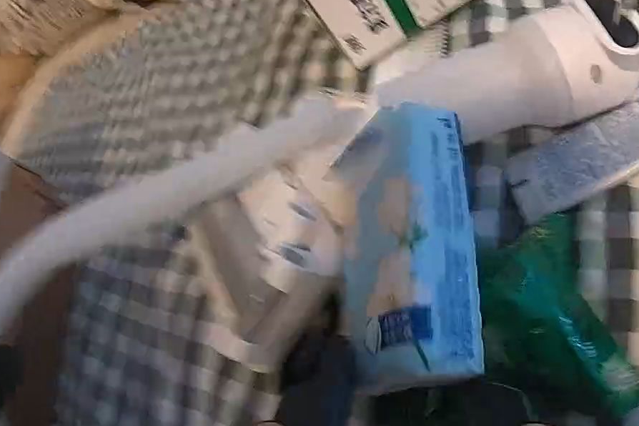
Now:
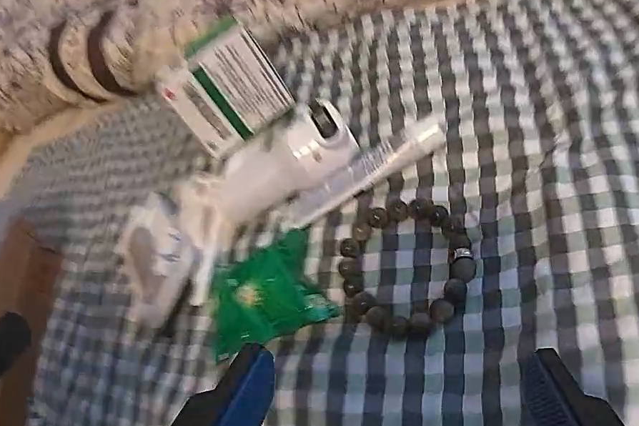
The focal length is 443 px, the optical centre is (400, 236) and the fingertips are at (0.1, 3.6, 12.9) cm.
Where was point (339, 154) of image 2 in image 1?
[625, 76]
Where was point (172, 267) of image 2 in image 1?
[303, 274]
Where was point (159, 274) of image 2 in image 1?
[275, 288]
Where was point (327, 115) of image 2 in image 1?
[613, 5]
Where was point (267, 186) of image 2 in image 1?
[477, 110]
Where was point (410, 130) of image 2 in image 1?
out of view
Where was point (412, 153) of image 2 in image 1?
out of view
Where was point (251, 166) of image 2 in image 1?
[444, 74]
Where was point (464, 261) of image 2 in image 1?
out of view
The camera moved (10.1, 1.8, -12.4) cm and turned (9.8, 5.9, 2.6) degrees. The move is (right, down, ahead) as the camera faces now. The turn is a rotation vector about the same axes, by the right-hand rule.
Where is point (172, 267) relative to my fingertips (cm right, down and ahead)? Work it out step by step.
Same point in image 1: (303, 274)
Lens distortion: large, but it has little effect on this depth
Without the rotation = (303, 274) rotated by (-9.8, -5.9, -2.6) degrees = (254, 360)
Disparity in y = 360 − 267 = 93 px
Pixels from centre = 360 − 236 = 124 px
Depth = (focal length × move down − pixels from centre × move ahead) ÷ disparity = (443 × 1.8 − 124 × (-12.4)) ÷ 93 = (797.4 − (-1537.6)) ÷ 93 = 2335 ÷ 93 = 25.1 cm
Right of the camera ≈ -14.3 cm
Down from the camera ≈ 2.0 cm
Offset = (right, down, depth) − fingertips = (-14.3, 2.0, 25.1) − (0.1, 3.6, 12.9) = (-14.4, -1.6, 12.2) cm
Between the fingers? no
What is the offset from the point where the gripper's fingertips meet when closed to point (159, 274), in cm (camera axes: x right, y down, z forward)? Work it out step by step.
Same point in image 1: (275, 288)
Lens distortion: large, but it has little effect on this depth
Without the rotation = (275, 288) rotated by (-9.8, -5.9, -2.6) degrees = (223, 378)
Disparity in y = 378 − 274 = 104 px
Pixels from centre = 378 − 236 = 142 px
Depth = (focal length × move down − pixels from centre × move ahead) ÷ disparity = (443 × 1.8 − 142 × (-12.4)) ÷ 104 = (797.4 − (-1760.8)) ÷ 104 = 2558.2 ÷ 104 = 24.6 cm
Right of the camera ≈ -15.0 cm
Down from the camera ≈ 2.4 cm
Offset = (right, down, depth) − fingertips = (-15.0, 2.4, 24.6) − (0.1, 3.6, 12.9) = (-15.1, -1.2, 11.7) cm
Between the fingers? no
